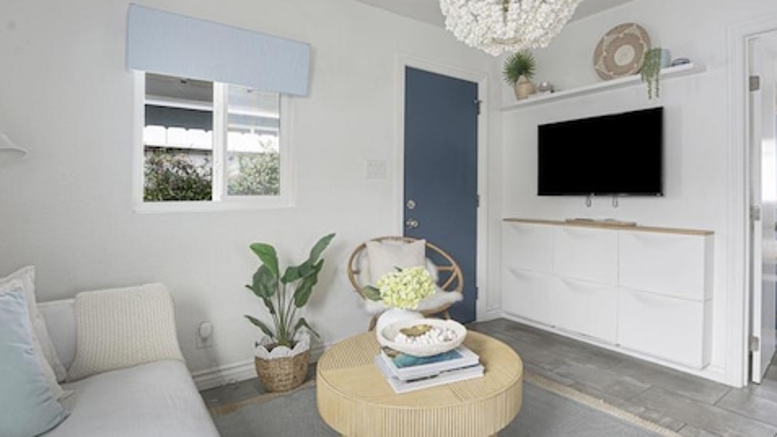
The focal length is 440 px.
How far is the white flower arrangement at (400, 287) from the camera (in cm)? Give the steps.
Edge pixels: (365, 289), (436, 288)
Physical size ≈ 29.8 cm
Size in pixels = √((436 − 365)² + (289 − 288)²) = 71 px
Distance from the camera = focal length × physical size / size in pixels = 440 × 29.8 / 71 = 184.7 cm
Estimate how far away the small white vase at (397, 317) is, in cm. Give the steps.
Edge pixels: (375, 331), (421, 313)
Physical size ≈ 22.1 cm
Size in pixels = √((421 − 375)² + (331 − 313)²) = 49 px
Distance from the camera = focal length × physical size / size in pixels = 440 × 22.1 / 49 = 198.4 cm
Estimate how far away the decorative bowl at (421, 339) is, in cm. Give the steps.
Edge pixels: (376, 337), (466, 337)
Physical size ≈ 35.6 cm
Size in pixels = 466 − 376 = 90 px
Distance from the camera = focal length × physical size / size in pixels = 440 × 35.6 / 90 = 174.0 cm
